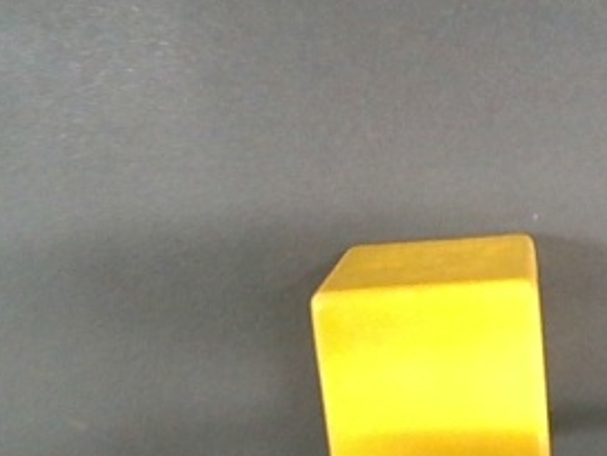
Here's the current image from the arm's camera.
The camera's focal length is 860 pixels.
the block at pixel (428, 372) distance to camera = 18.2cm
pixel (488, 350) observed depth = 17.8cm
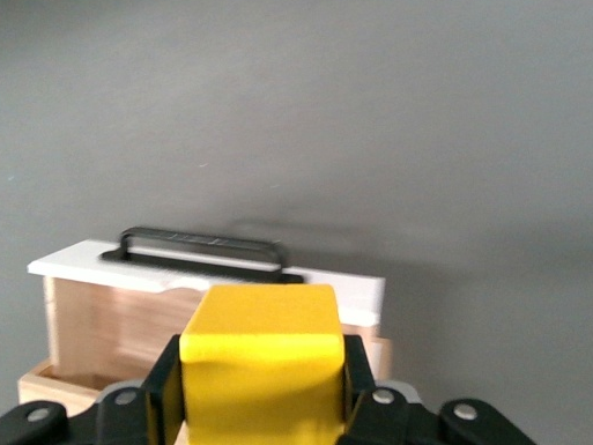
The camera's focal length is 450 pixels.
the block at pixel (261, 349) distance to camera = 12.5cm
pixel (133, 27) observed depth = 51.3cm
